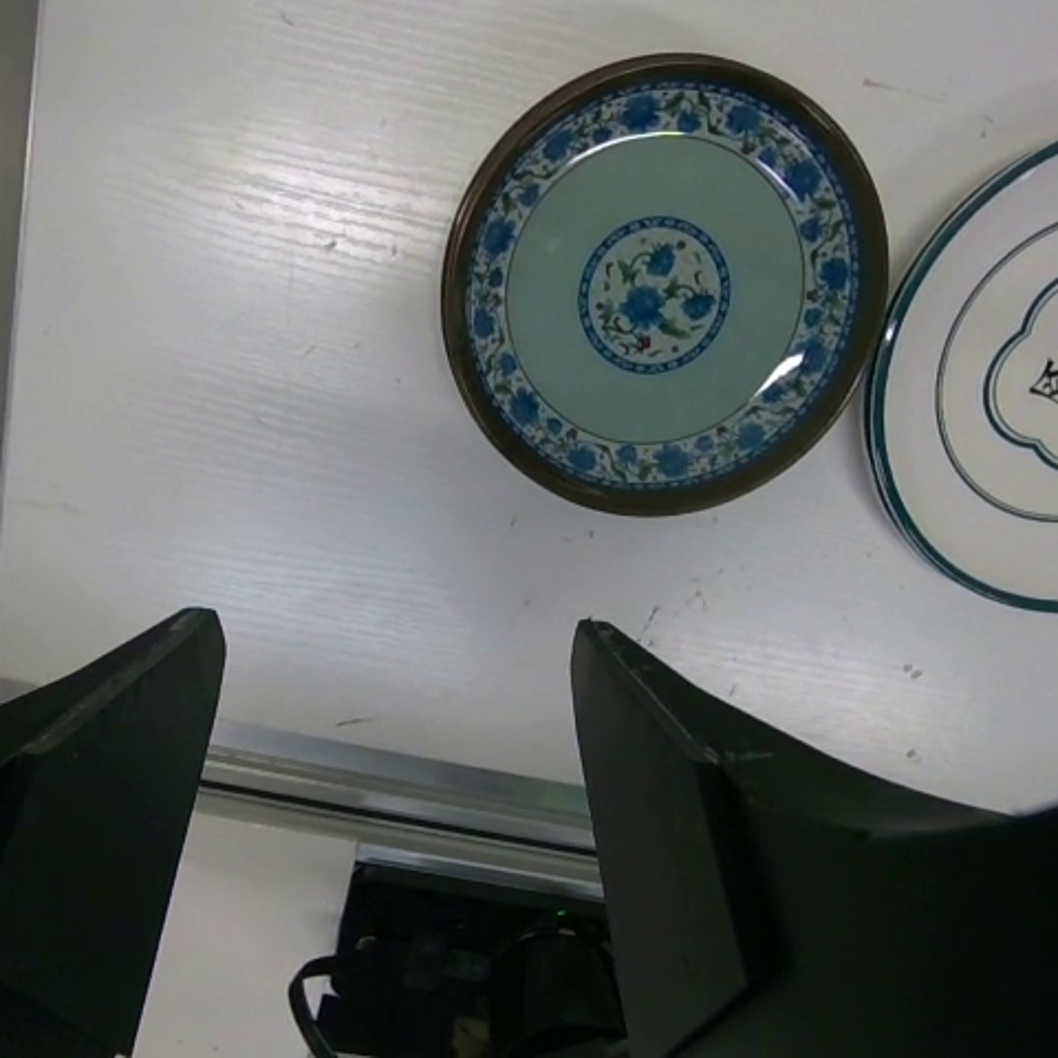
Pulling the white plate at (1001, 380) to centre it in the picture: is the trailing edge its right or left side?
right
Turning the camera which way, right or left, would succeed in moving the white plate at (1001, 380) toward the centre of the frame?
right
